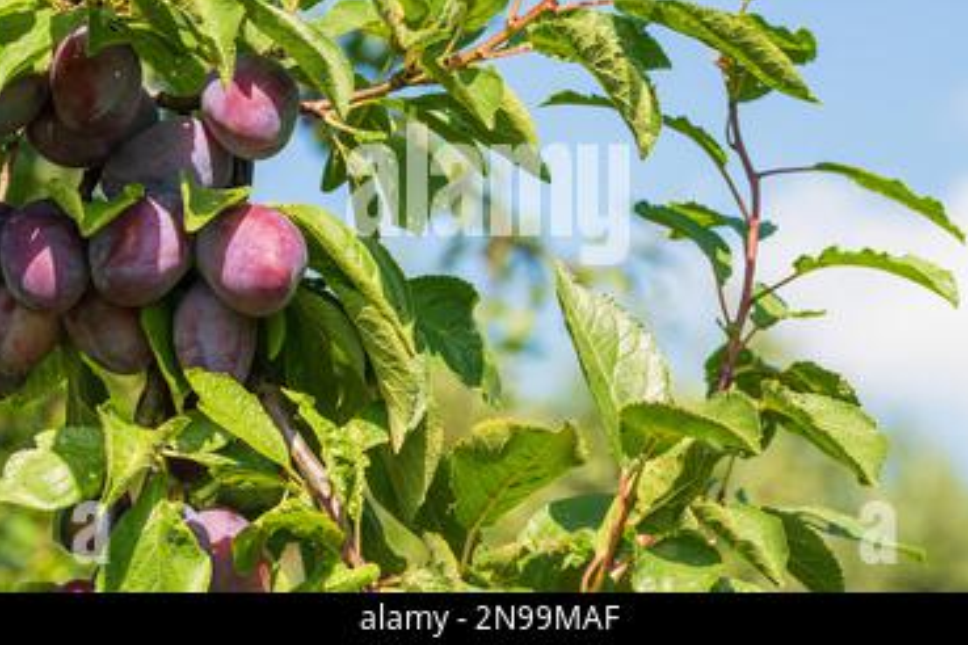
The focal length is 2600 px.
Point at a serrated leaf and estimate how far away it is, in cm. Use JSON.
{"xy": [725, 40], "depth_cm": 87.0}
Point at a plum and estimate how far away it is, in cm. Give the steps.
Pixel: (169, 158)
Edges: (106, 169), (226, 153)
Apparent size = √((226 - 106)² + (169 - 153)²) = 121 px
True size ≈ 4.2 cm
Depth = focal length · true size / apparent size = 2600 · 4.2 / 121 = 90.2 cm
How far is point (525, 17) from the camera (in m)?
0.89
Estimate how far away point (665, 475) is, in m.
0.86
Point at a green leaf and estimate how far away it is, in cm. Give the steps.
Pixel: (371, 310)
Edges: (318, 208), (421, 418)
Apparent size = √((421 - 318)² + (418 - 208)²) = 234 px
True size ≈ 8.0 cm
Depth = focal length · true size / apparent size = 2600 · 8.0 / 234 = 88.9 cm
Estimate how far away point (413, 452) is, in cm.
90.7
